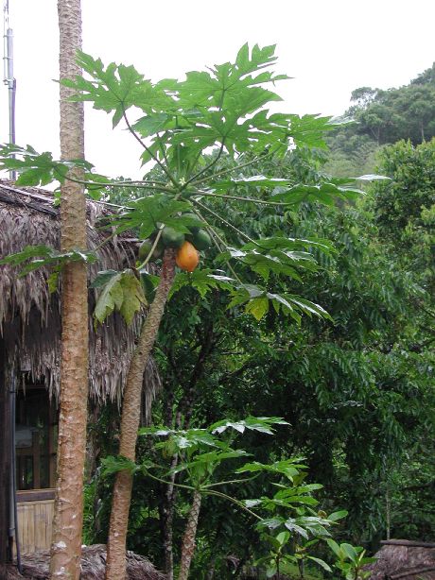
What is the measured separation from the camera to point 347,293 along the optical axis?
16.4 ft

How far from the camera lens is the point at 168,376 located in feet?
17.7

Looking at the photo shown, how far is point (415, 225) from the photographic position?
6770mm

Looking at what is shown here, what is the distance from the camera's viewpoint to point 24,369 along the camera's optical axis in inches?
205

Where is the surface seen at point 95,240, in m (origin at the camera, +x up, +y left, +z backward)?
(0.23, 0.58, -3.37)

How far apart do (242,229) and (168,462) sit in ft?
6.11

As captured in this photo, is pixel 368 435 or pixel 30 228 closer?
pixel 30 228

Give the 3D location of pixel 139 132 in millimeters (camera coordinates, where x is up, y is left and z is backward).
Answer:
(450, 223, -2045)

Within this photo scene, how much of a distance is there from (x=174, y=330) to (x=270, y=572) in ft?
8.53

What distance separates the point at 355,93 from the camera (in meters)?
35.0

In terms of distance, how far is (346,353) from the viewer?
498 centimetres

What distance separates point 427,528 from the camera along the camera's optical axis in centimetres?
712

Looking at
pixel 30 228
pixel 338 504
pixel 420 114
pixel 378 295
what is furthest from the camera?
pixel 420 114

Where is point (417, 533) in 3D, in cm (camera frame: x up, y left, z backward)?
(-240, -197, -704)

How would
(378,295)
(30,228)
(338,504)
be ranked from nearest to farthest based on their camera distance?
(30,228), (378,295), (338,504)

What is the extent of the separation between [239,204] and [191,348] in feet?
4.42

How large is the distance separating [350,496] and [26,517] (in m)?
2.74

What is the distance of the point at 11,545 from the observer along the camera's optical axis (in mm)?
4711

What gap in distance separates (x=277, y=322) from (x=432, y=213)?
2.10 metres

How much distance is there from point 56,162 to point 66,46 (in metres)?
0.46

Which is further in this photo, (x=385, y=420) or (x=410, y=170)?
(x=410, y=170)

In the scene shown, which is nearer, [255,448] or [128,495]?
[128,495]

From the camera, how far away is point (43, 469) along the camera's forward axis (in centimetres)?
656
